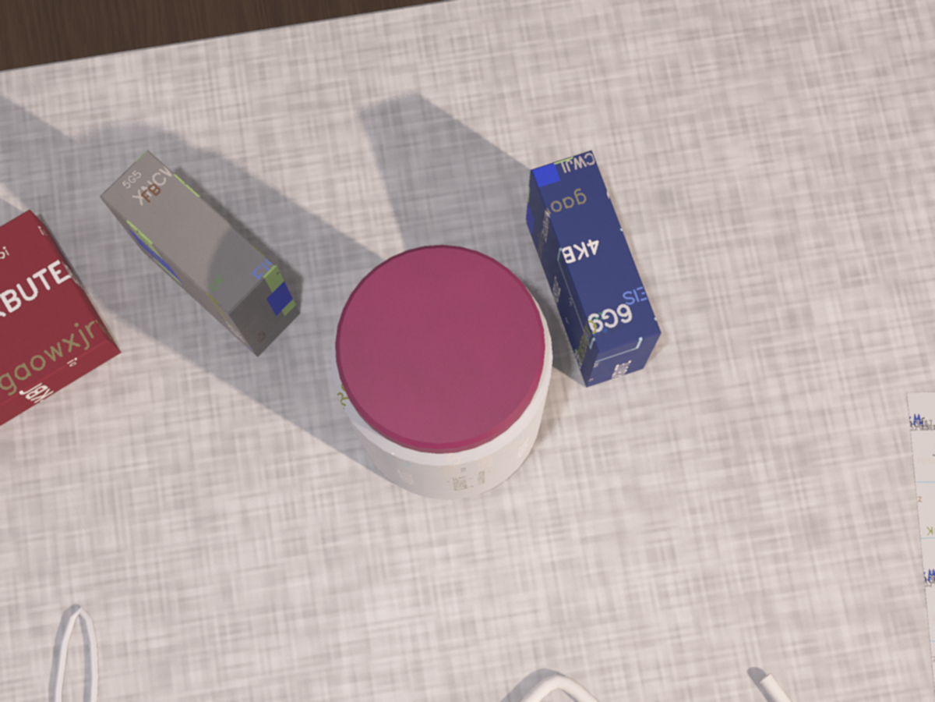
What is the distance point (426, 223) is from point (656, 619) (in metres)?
0.220

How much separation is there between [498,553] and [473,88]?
234 millimetres

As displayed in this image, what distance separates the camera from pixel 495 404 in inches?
21.01

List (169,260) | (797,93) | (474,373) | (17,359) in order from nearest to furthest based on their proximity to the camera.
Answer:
(474,373), (169,260), (17,359), (797,93)

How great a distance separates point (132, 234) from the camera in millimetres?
642

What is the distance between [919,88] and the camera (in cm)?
70.0

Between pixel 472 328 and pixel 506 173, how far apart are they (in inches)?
6.77

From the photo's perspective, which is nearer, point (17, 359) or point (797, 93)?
point (17, 359)

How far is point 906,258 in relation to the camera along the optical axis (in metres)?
0.680

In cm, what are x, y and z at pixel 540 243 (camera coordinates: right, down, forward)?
(3.5, -5.1, 66.0)

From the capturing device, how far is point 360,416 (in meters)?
0.550

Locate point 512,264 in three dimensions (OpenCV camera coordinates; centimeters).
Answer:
(2.2, -4.2, 68.1)

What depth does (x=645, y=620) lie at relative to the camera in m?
0.640

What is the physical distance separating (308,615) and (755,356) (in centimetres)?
24.5

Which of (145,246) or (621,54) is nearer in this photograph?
(145,246)

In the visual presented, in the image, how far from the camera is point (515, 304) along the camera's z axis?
1.781ft

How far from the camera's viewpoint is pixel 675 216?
68.6cm
